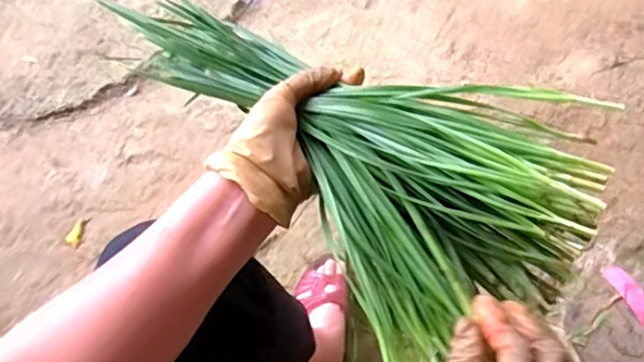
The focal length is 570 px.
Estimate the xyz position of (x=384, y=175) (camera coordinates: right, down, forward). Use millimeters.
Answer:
(43, -4, 379)

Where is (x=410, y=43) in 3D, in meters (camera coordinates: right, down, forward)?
(0.179, -0.267, 1.101)

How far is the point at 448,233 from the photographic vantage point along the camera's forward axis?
1.237ft

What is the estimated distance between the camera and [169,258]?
1.139ft

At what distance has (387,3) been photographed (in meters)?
1.17

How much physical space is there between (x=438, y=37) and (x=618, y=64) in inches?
13.56

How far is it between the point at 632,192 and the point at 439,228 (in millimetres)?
662

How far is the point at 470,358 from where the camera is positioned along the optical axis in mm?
327

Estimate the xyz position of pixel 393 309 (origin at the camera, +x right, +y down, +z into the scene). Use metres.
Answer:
(0.048, 0.084, 0.367)

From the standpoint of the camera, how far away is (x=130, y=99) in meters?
1.06

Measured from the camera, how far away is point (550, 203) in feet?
1.07

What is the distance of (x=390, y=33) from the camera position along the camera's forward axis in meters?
1.12

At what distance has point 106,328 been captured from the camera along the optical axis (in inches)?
13.05

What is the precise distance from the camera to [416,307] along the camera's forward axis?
1.184 ft
